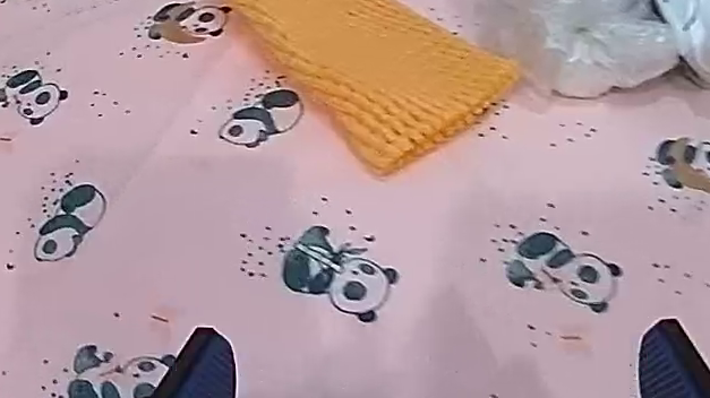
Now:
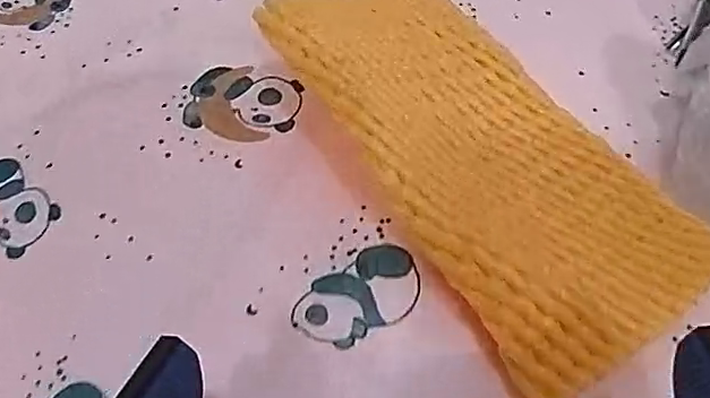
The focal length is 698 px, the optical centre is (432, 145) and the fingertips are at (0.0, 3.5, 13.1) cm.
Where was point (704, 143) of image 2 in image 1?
[496, 8]
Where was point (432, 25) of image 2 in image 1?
out of view
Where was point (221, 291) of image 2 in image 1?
[174, 125]
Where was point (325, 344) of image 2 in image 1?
[241, 146]
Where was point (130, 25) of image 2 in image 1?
out of view
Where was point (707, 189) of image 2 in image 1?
[498, 37]
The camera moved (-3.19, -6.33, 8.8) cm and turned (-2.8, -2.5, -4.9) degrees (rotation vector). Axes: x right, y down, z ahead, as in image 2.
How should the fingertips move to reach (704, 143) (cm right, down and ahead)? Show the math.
Same point in image 1: (496, 8)
Lens distortion: too large to triangulate
Depth ~ 17.6 cm
Right of the camera ~ 7.2 cm
Down from the camera ~ -0.1 cm
From the fingertips = (right, down, depth) - fingertips = (7.2, -0.1, 17.6) - (0.0, 3.5, 13.1) = (7.2, -3.6, 4.5) cm
Between the fingers? no
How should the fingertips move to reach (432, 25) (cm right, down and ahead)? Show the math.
Same point in image 1: out of view, so can't triangulate
Depth ~ 20.7 cm
Right of the camera = (x - centre x) * depth / focal length = (432 - 432) * 20.7 / 698 = 0.0 cm
Down from the camera = (y - centre y) * depth / focal length = (25 - 145) * 20.7 / 698 = -3.6 cm
From the fingertips = (right, down, depth) - fingertips = (0.0, -3.6, 20.7) - (0.0, 3.5, 13.1) = (0.0, -7.1, 7.6) cm
Between the fingers? no
